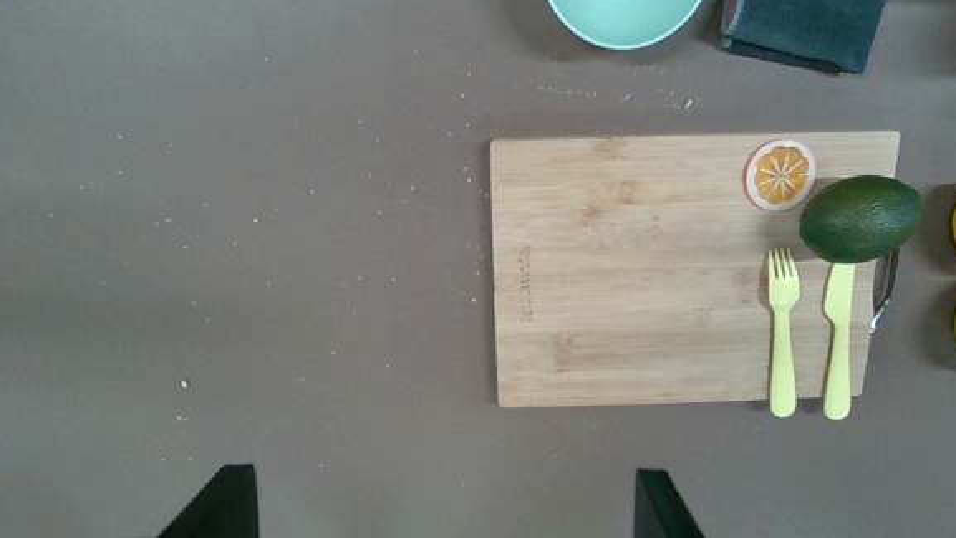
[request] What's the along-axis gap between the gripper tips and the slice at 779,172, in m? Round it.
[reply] 0.36
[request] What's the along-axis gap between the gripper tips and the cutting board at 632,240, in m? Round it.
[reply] 0.37
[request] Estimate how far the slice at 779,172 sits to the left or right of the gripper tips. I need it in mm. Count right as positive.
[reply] 242
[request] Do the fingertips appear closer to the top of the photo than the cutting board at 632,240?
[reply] no
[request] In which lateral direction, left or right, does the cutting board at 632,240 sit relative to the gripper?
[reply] right
